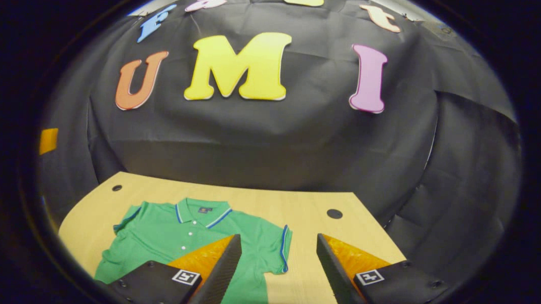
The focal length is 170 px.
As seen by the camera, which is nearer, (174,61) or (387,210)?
(174,61)

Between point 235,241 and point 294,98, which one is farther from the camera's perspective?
point 294,98

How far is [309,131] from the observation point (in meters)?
0.53

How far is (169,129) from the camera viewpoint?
1.706ft

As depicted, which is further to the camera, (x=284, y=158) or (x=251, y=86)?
(x=284, y=158)

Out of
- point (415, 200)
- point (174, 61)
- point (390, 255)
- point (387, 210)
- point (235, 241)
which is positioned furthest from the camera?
point (387, 210)

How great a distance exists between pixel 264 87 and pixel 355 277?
54.4 cm

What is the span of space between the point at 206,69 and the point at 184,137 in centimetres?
28.9

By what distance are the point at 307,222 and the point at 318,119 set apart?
37.0 centimetres

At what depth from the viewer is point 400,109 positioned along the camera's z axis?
0.48 metres

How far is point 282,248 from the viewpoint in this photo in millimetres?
310

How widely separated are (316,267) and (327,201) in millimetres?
312

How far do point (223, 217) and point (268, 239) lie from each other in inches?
5.82

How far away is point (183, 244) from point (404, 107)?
902mm

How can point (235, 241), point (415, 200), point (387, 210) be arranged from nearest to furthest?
1. point (235, 241)
2. point (415, 200)
3. point (387, 210)

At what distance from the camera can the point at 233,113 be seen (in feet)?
1.68

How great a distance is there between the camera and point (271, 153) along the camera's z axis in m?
0.55

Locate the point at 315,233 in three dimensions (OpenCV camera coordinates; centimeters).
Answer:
(11.8, 24.1, 36.5)

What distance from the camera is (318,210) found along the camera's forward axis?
47.6cm

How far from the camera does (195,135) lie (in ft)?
1.74

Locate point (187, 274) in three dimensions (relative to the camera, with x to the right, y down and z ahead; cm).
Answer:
(-4.9, 7.6, 5.6)

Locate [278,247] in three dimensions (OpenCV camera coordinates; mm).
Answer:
(15, 249, 315)

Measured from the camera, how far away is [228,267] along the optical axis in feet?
0.30
